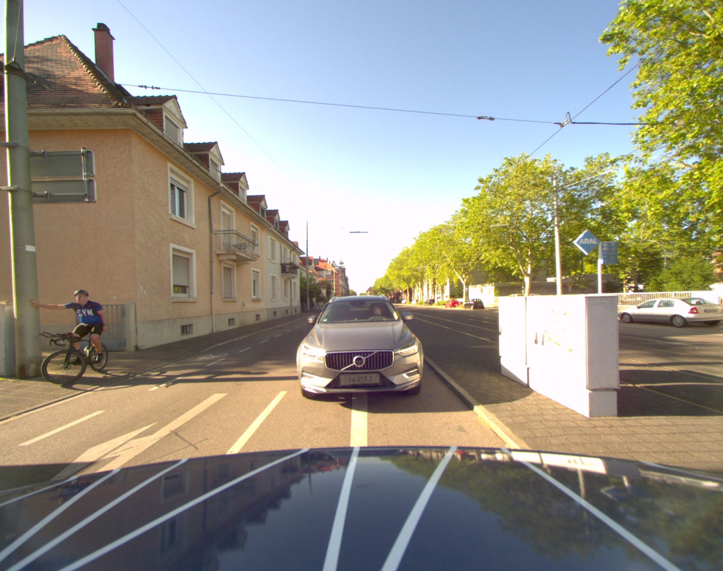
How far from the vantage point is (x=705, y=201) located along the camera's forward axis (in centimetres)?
1264

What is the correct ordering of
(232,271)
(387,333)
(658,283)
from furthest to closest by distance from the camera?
1. (658,283)
2. (232,271)
3. (387,333)

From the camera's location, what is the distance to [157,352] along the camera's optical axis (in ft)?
30.7

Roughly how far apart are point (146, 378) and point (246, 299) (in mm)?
11816

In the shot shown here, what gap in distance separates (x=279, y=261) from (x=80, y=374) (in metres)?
20.6

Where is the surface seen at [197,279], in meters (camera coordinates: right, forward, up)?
(-7.39, 12.77, 0.23)

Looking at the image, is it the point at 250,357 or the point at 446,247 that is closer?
the point at 250,357

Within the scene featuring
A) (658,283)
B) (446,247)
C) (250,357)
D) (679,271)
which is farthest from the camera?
(446,247)

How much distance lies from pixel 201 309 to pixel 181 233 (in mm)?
3407

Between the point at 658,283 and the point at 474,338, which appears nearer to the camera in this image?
the point at 474,338

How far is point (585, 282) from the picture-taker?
145ft

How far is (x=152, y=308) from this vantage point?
988 cm

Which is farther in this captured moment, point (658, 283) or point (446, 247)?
point (446, 247)

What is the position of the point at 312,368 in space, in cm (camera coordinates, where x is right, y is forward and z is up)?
(-71, 397, -118)

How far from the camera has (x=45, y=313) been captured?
5.94 metres

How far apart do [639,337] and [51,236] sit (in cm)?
2025

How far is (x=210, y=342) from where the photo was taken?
37.8 ft

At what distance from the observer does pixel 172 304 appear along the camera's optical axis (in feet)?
35.6

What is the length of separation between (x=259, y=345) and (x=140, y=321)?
13.0 ft

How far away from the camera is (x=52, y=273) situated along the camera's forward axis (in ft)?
29.6

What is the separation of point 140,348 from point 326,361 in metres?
8.79

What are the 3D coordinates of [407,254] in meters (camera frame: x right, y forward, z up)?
(11.69, 74.68, 7.76)

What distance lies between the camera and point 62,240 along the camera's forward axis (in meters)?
9.13
